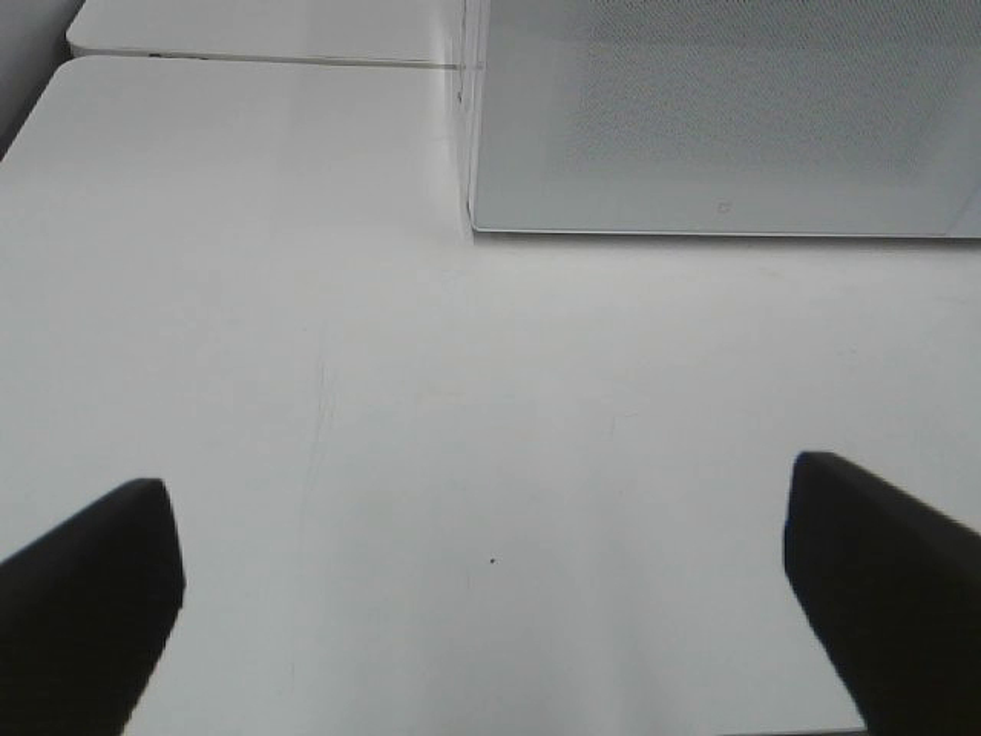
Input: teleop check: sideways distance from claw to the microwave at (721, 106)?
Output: 0.139 metres right
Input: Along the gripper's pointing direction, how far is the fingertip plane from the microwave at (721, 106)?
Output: 0.351 metres
